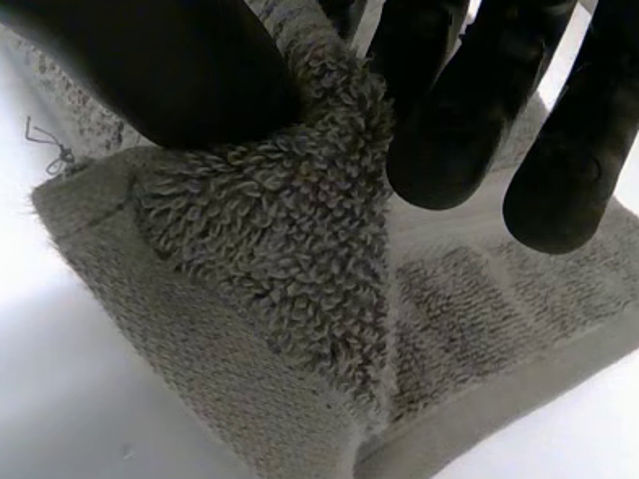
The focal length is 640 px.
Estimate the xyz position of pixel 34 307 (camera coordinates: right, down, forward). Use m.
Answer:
(-0.073, 0.018, 0.168)

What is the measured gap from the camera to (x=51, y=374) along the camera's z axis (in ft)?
0.52

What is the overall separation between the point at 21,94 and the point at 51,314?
86mm

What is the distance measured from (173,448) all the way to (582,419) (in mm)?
161

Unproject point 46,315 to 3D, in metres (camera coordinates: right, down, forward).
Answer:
(-0.070, 0.020, 0.167)

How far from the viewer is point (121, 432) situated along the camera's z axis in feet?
0.51

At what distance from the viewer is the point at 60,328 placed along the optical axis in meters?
0.17

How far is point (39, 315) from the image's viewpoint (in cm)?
16.7

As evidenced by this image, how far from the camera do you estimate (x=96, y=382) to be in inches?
6.34

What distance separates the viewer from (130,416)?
0.16 m

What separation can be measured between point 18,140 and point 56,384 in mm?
84

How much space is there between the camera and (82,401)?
15.7 centimetres

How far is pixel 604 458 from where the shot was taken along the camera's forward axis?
0.23 meters

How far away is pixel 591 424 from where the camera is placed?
0.788 feet

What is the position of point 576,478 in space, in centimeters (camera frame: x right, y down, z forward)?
(9.1, 8.5, 22.0)
